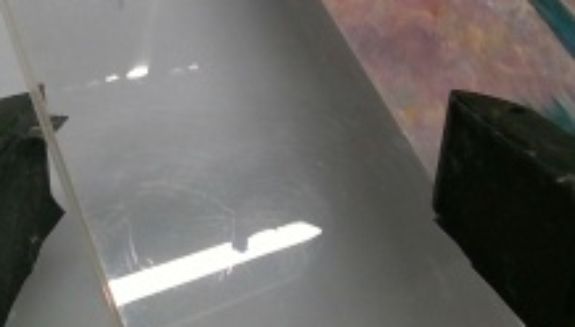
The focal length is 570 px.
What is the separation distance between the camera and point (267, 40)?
0.162 meters

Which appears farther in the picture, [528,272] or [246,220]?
[246,220]

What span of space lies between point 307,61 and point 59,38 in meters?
0.072

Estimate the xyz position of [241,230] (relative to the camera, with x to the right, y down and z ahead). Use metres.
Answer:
(-0.012, 0.016, 0.138)

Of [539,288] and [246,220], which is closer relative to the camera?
[539,288]

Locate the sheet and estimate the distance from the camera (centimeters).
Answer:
[199, 11], 15.2 centimeters

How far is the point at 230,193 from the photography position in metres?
0.139

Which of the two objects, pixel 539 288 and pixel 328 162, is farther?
pixel 328 162

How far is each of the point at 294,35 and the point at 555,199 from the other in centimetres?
10.4

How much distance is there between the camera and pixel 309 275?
14.4 cm

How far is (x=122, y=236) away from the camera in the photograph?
0.397ft

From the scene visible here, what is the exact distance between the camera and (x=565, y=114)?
0.148 meters

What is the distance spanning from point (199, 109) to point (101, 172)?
0.103 ft

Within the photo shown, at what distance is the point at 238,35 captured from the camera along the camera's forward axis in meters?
0.157

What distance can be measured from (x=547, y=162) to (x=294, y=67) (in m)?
0.093

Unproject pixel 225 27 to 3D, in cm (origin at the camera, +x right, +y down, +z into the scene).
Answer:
(-1.7, -3.8, 15.5)

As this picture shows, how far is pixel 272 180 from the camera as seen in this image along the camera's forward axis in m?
0.147

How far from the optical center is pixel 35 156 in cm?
8.2
